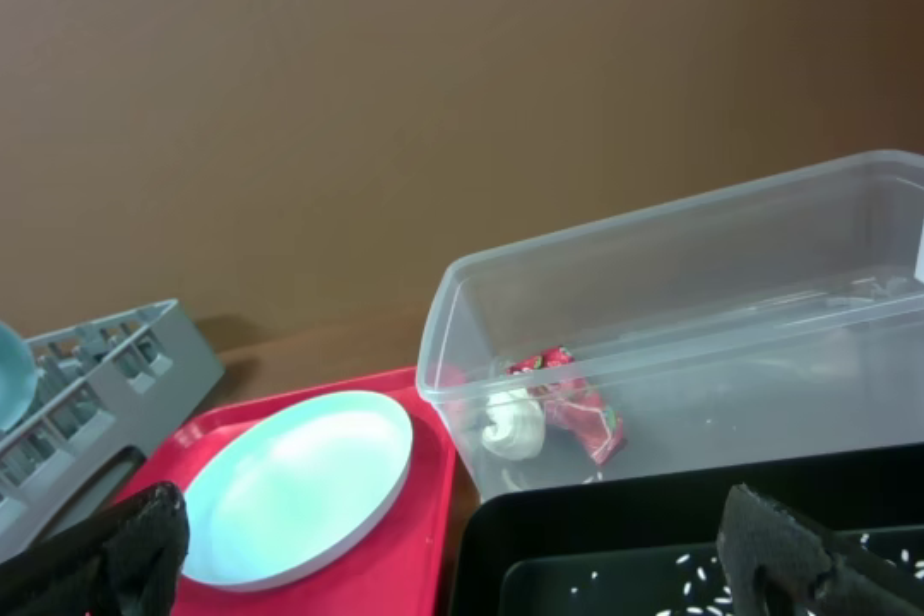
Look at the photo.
The lateral offset of the plate @ (290, 497) from the gripper fingertips is 12.1 centimeters to the left.
For alignment with the red serving tray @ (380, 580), the direction of travel is left.
To be level with the red serving tray, the gripper must still advance 14.9 centimeters.
The approach-axis offset between the TCP and the plate @ (290, 497) is 23.8 centimeters.
